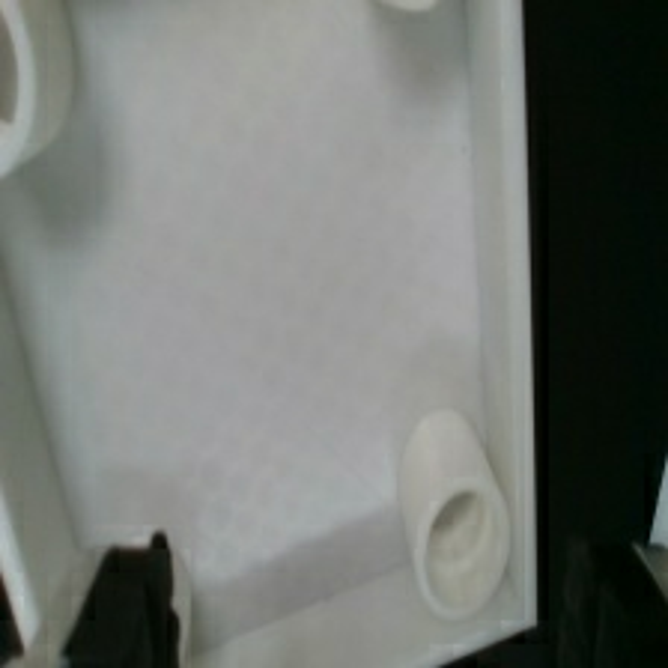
Distance from camera: which is greater, the spot at pixel <147, 192> or the spot at pixel <168, 508>?
The spot at pixel <168, 508> is the more distant one.

Which one's further back, the spot at pixel <123, 207> or the spot at pixel <475, 323>?
The spot at pixel <475, 323> is further away.

At what distance from the camera does the spot at pixel <338, 284> appear? Give it in millimetres. Roughly is fine.
It's about 162 mm away.

